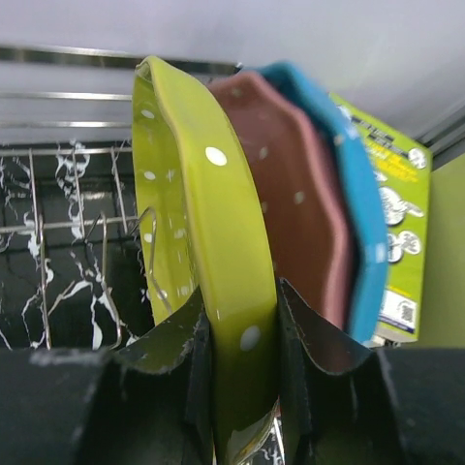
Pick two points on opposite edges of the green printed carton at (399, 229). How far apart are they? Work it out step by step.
True size ≈ 19.7 cm
Opposite edges: (380, 121), (418, 327)
Size in pixels = √((418 - 380)² + (327 - 121)²) = 209 px
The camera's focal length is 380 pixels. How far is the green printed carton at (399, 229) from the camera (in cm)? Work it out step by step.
Depth = focal length · true size / size in pixels = 380 · 19.7 / 209 = 35.8 cm
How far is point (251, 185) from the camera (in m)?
0.112
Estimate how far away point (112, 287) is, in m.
0.303
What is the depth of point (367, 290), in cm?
15.4
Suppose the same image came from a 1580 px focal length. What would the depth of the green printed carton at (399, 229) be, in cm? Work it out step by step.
Depth = focal length · true size / size in pixels = 1580 · 19.7 / 209 = 148.9 cm
